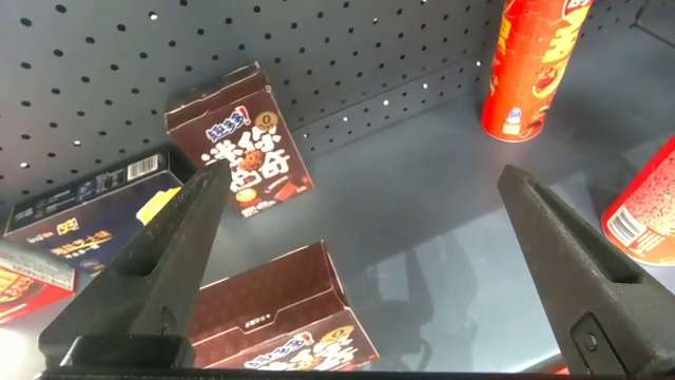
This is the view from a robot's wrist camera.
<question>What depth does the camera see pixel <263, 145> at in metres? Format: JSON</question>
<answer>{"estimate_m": 0.330}</answer>
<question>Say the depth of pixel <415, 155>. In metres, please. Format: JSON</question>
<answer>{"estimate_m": 0.407}</answer>
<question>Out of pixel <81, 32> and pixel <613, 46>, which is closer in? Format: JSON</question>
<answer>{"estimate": "pixel <81, 32>"}</answer>
